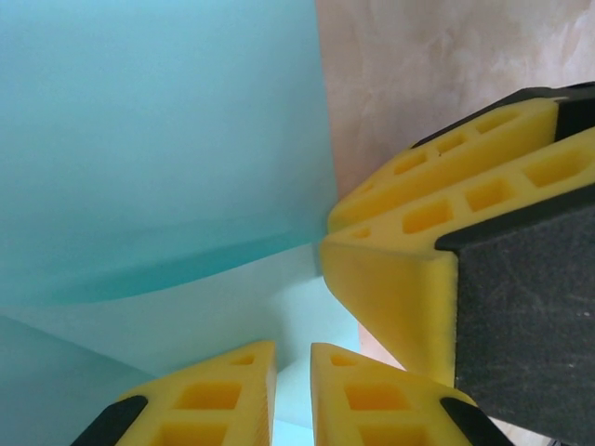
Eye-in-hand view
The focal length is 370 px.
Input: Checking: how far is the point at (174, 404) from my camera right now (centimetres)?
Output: 6.3 centimetres, roughly.
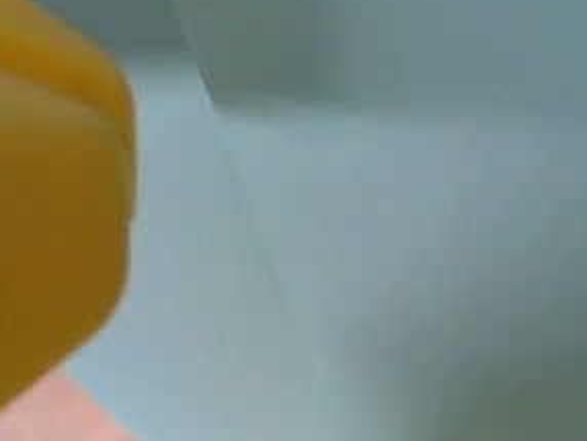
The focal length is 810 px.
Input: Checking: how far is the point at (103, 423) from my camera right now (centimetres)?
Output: 12.5 centimetres, roughly.
